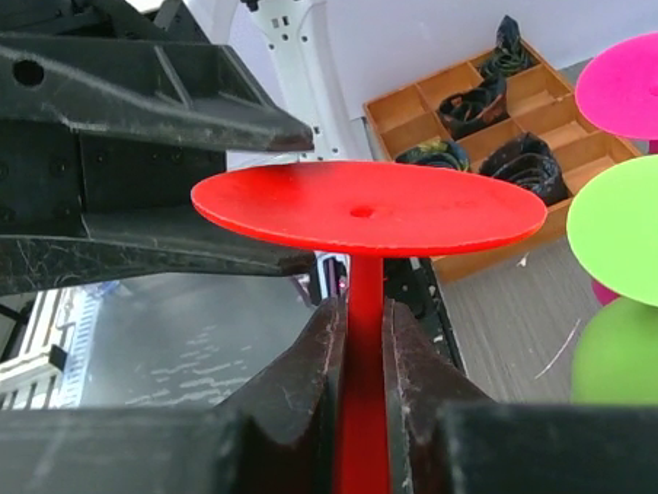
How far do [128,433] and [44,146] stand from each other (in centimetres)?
17.3

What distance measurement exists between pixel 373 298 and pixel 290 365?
35 mm

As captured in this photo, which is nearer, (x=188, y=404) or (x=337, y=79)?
(x=337, y=79)

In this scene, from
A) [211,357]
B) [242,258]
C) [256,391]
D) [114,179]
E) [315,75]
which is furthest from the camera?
[211,357]

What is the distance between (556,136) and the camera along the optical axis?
72.9cm

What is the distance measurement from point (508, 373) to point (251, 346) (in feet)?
1.005

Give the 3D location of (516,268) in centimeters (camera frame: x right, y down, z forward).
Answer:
(21.0, 2.5, 62.8)

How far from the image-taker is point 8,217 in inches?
7.11

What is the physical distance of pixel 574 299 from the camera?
0.577 m

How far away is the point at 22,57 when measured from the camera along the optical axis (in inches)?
6.22

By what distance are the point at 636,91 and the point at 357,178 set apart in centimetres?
19.5

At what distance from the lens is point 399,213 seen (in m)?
0.115

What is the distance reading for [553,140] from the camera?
2.377 feet

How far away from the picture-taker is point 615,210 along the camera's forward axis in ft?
0.709

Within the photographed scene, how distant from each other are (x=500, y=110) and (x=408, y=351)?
68.0 centimetres

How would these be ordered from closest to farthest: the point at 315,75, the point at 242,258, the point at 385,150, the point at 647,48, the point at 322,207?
the point at 322,207, the point at 242,258, the point at 647,48, the point at 315,75, the point at 385,150

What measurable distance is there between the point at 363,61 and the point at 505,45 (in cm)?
20.7

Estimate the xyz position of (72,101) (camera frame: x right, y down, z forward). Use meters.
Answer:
(-0.068, -0.039, 0.157)

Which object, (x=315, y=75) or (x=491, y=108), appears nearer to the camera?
(x=315, y=75)

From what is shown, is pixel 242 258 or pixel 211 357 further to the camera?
pixel 211 357

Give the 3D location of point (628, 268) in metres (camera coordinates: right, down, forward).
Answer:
(0.108, 0.008, 0.199)

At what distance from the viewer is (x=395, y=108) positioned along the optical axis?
33.53 inches

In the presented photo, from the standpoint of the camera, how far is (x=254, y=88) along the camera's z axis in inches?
7.04
